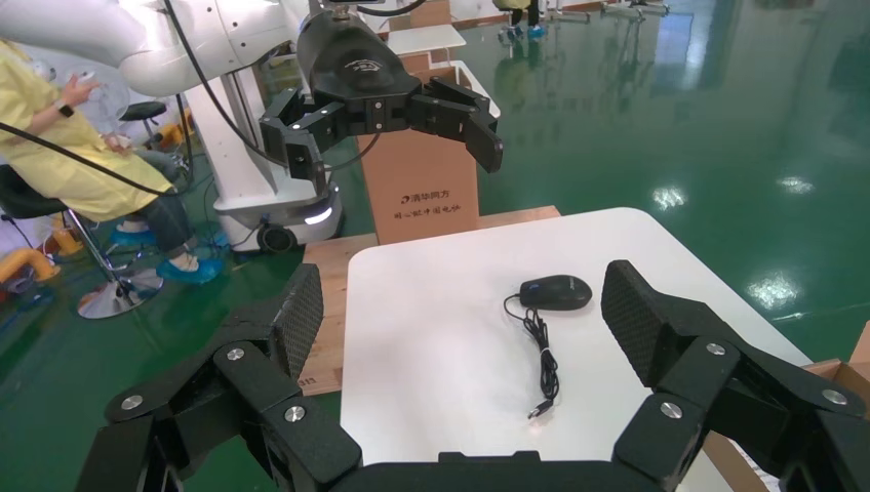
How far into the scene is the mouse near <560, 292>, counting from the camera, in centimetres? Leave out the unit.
67

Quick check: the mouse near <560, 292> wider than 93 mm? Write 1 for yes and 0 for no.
0

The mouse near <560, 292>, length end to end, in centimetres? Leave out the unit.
11

